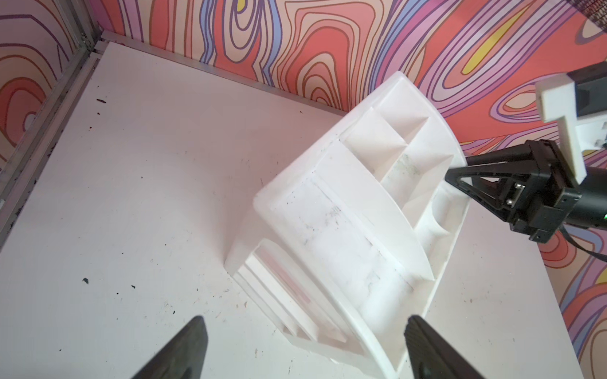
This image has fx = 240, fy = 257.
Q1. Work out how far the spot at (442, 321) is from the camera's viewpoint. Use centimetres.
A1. Maybe 48.3 centimetres.

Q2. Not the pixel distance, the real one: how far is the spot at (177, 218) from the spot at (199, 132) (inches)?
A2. Looks like 6.2 inches.

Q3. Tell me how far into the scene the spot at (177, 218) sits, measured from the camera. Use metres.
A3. Somewhere near 0.381 metres.

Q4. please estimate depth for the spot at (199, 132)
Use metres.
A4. 0.451 metres from the camera.

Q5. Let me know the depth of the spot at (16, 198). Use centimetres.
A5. It's 33.7 centimetres away.

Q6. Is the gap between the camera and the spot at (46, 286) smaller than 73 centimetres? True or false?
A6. True.

